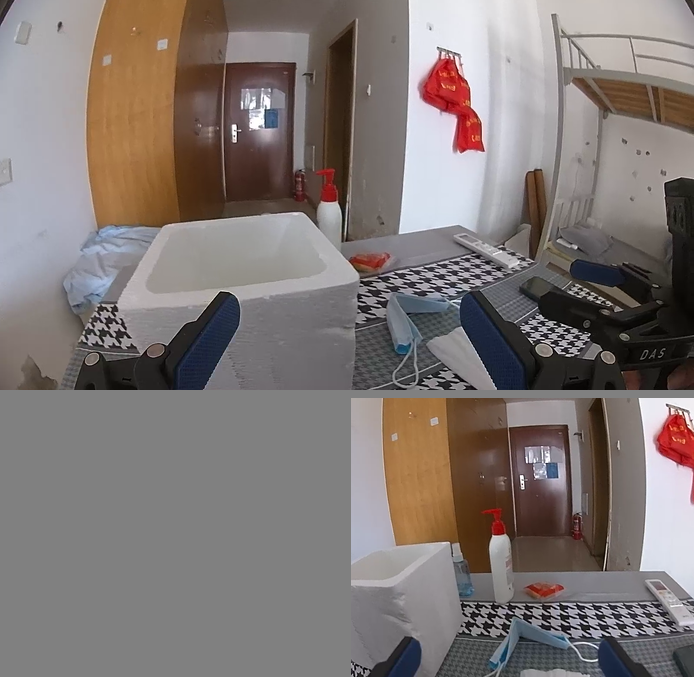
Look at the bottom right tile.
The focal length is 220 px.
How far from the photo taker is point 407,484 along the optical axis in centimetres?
146.3

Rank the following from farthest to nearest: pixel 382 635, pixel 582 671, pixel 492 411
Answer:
pixel 492 411 > pixel 582 671 > pixel 382 635

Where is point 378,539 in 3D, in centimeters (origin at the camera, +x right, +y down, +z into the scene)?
(-106.5, -3.2, 138.9)

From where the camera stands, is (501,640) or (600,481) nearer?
(501,640)

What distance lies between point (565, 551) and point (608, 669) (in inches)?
123.34

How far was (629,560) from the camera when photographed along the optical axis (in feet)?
5.004

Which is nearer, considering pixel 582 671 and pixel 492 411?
pixel 582 671

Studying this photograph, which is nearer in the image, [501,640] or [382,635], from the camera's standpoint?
[382,635]

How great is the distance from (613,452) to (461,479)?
1341 millimetres

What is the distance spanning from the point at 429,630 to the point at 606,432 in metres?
2.220

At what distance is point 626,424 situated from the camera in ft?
4.453

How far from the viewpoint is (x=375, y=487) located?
4.431 ft

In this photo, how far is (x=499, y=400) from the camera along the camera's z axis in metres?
2.955

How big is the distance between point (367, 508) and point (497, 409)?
2.403 m

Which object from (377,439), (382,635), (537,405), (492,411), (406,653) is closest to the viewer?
(406,653)

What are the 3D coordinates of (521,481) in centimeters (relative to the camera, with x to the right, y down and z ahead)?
(-1.1, -99.7, 384.9)

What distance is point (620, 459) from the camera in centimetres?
163.6

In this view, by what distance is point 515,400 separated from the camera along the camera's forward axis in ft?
11.128

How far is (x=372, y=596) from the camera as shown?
0.670 ft

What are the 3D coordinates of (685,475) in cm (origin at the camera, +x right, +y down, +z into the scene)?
(107.0, -46.2, 112.0)

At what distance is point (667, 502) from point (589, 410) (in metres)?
1.803

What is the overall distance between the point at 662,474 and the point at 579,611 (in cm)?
120.8

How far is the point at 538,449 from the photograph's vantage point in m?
3.672
